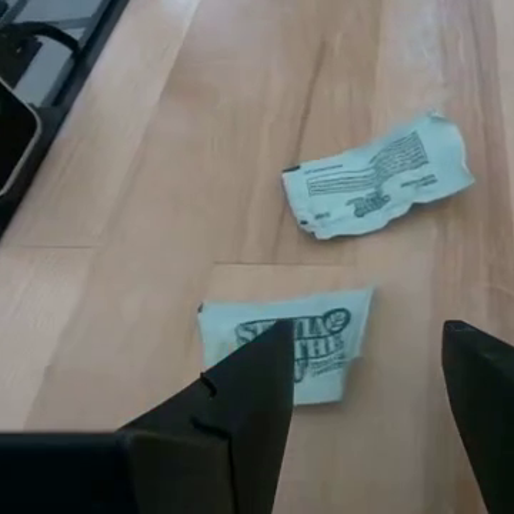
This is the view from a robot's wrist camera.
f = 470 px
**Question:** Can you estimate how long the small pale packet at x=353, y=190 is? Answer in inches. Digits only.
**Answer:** 2.3

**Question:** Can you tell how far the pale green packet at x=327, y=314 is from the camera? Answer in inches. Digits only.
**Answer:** 5.2

